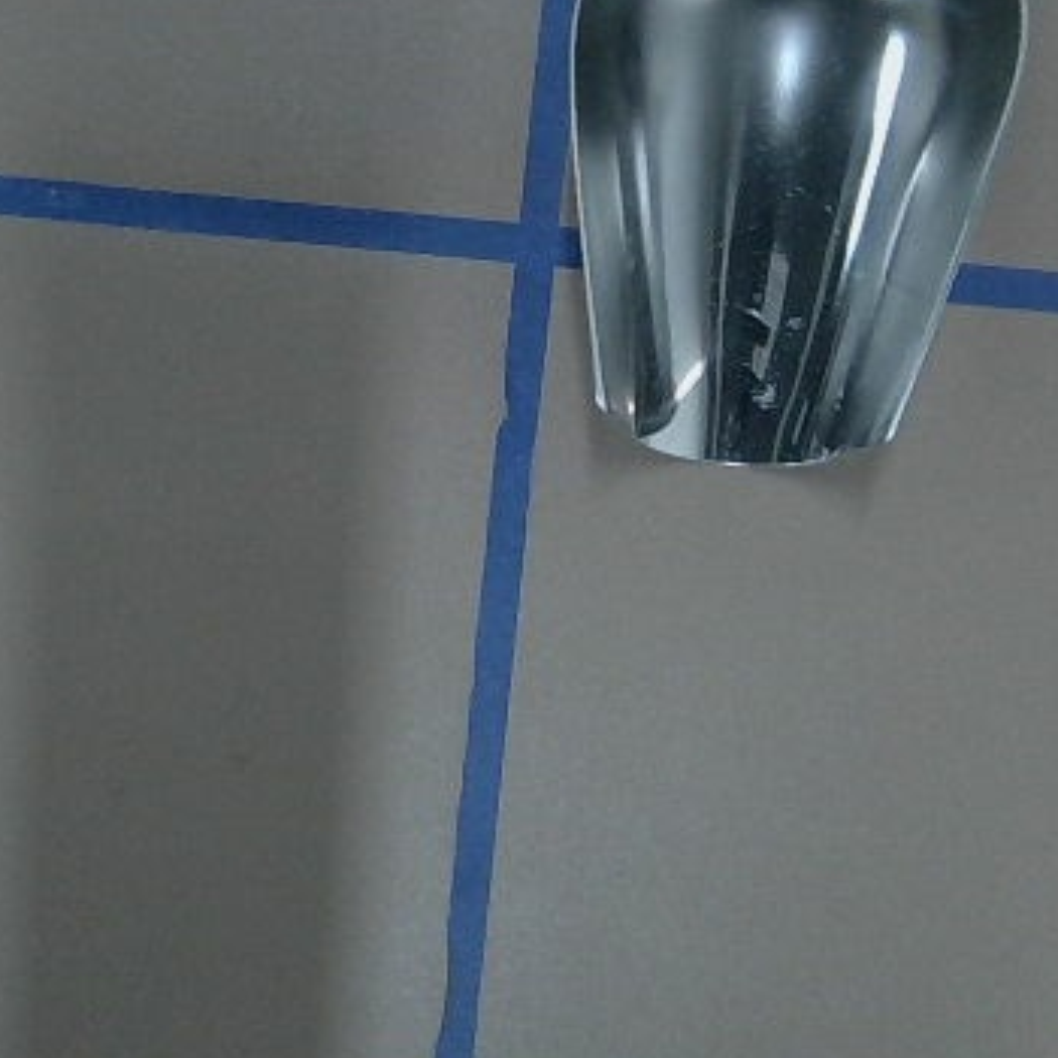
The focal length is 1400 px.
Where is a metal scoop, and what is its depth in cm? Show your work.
Pixel: (802, 10)
Edges: (575, 68), (1017, 68)
Size in pixels = 1017 - 575 = 442 px
Physical size: about 9.4 cm
Distance from the camera = focal length * physical size / size in pixels = 1400 * 9.4 / 442 = 29.8 cm
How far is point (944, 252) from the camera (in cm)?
30.8
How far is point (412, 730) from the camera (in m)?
0.35
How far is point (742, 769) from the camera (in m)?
0.35
